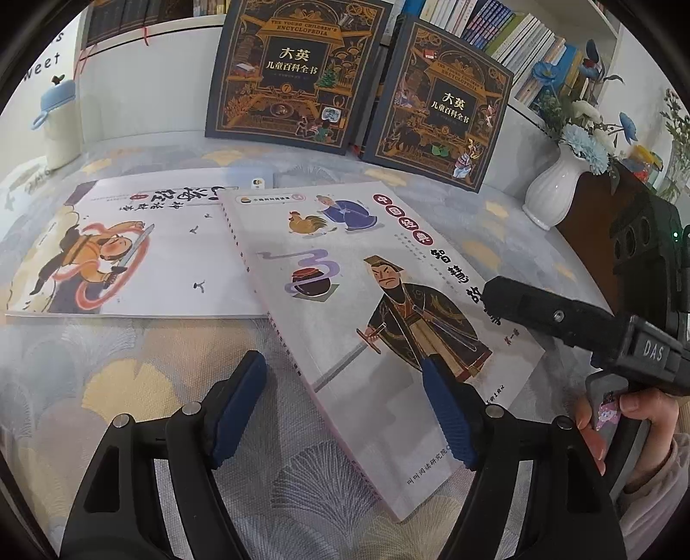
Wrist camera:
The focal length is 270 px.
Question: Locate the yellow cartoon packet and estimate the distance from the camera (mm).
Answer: I don't see any yellow cartoon packet in this image.

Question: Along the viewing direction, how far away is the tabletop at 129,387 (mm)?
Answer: 84 mm

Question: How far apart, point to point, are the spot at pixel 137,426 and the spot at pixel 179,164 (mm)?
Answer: 259 mm

